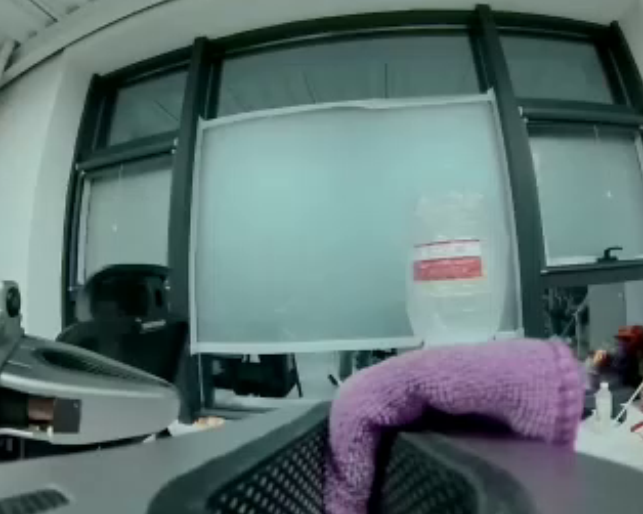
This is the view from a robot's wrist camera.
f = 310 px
Question: Tell me how far into the scene the point at [515, 289] sits, measured from the camera. I need it in cm.
Answer: I'd say 126 cm.

Question: How much farther away does the point at [127, 50] sit than the point at [461, 441] (cm)?
Answer: By about 155 cm.

Question: So how far away from us is the point at [353, 349] in this picture (cm)?
Answer: I'd say 137 cm.

Question: what is distance of the point at [216, 367] to the camera
I need it in cm.
Answer: It's roughly 162 cm from the lens.

Question: What's the z-distance of the point at [314, 230] from the camera (cm)?
Answer: Its depth is about 146 cm.

